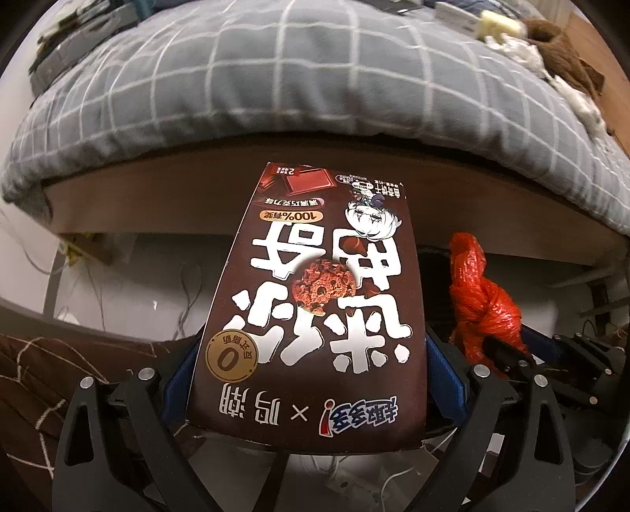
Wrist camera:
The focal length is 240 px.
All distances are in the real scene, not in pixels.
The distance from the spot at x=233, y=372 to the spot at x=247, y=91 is 5.9 inches.
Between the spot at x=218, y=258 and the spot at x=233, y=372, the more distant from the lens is the spot at x=218, y=258.
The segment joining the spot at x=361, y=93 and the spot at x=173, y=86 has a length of 5.0 inches.
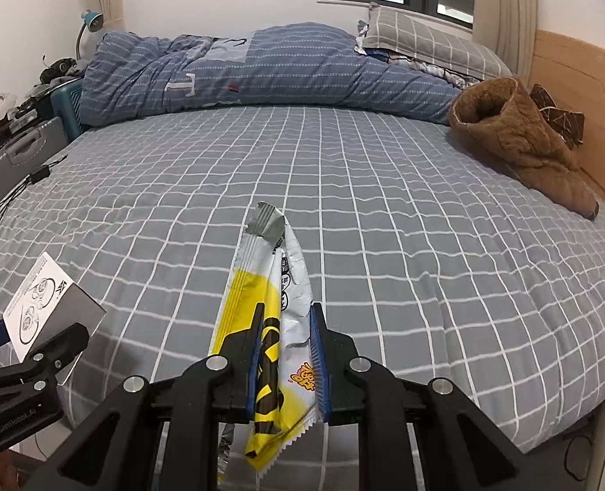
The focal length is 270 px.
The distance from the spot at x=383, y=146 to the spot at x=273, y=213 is 21.4 inches.
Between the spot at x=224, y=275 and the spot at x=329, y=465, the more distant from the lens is the spot at x=224, y=275.
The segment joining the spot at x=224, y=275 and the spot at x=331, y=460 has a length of 8.2 inches.
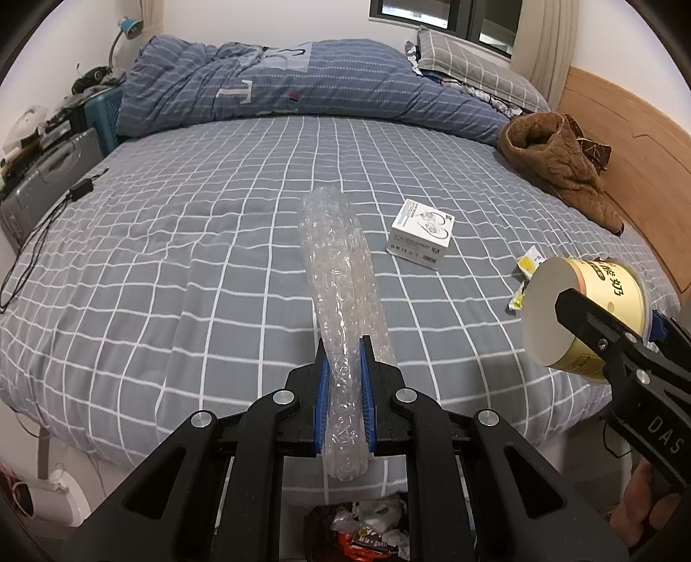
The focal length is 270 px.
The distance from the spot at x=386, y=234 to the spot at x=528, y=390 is 10.0 inches.
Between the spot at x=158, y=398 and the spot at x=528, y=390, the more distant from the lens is the spot at x=528, y=390.
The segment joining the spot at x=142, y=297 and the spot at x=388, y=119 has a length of 35.2 inches.
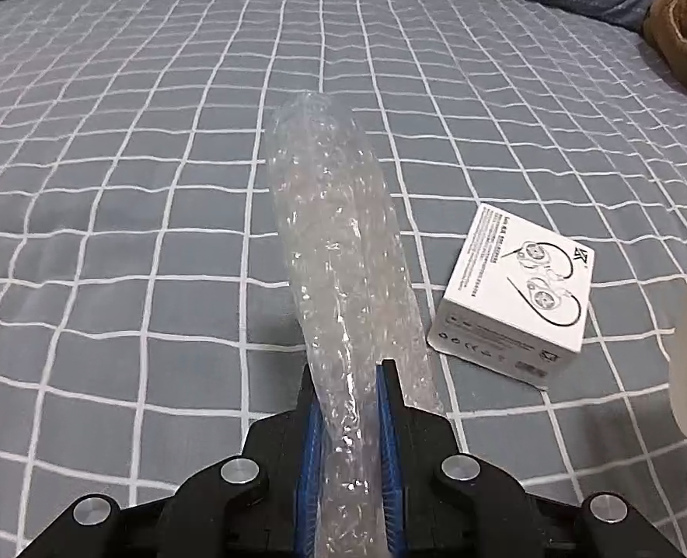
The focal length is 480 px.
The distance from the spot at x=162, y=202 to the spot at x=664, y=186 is 16.1 inches.
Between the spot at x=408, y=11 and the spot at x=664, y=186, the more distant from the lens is the spot at x=408, y=11.
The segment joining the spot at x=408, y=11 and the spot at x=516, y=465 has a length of 23.2 inches.
